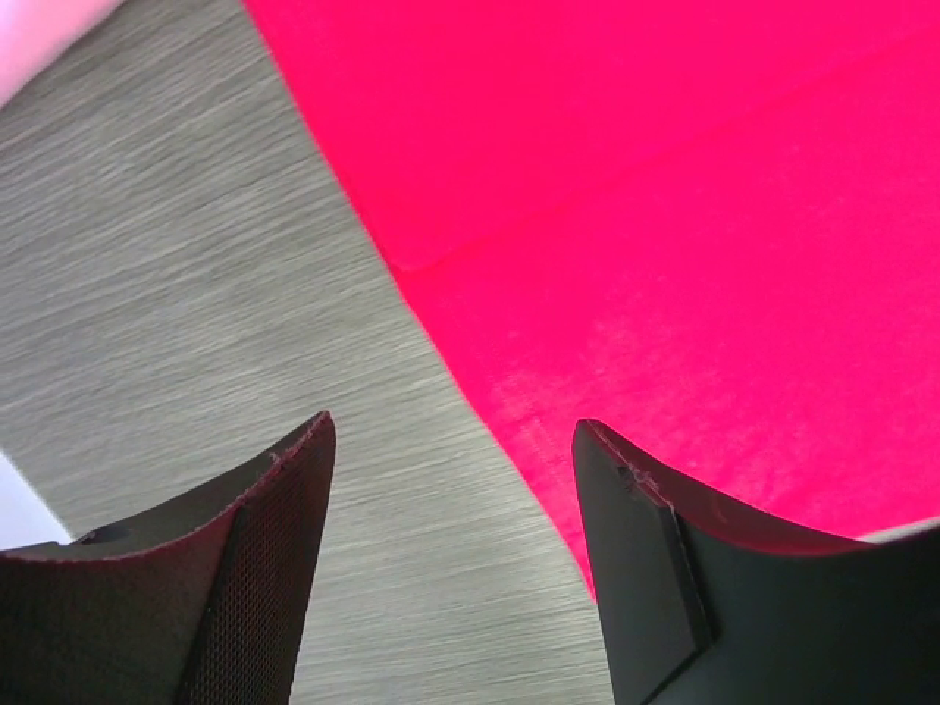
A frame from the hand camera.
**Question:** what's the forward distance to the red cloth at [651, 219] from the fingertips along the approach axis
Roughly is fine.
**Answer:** 90 millimetres

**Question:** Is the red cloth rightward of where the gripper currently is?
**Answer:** yes

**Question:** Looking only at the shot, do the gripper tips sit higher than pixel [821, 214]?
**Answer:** no

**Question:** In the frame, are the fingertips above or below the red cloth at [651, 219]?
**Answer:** below

